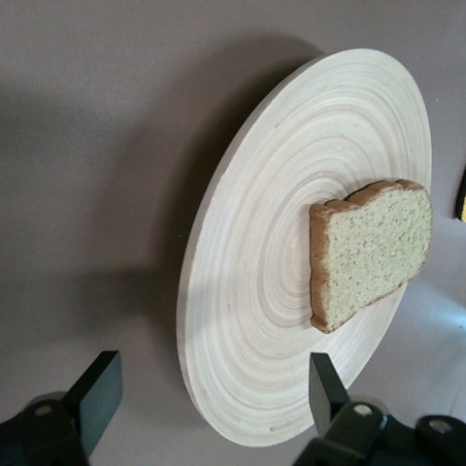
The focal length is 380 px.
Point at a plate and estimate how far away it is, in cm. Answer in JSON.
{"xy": [254, 290], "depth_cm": 27.3}
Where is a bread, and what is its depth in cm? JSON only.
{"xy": [366, 251], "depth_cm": 33.2}
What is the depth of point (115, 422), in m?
0.23
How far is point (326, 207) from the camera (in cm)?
29.5
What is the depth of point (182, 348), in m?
0.20
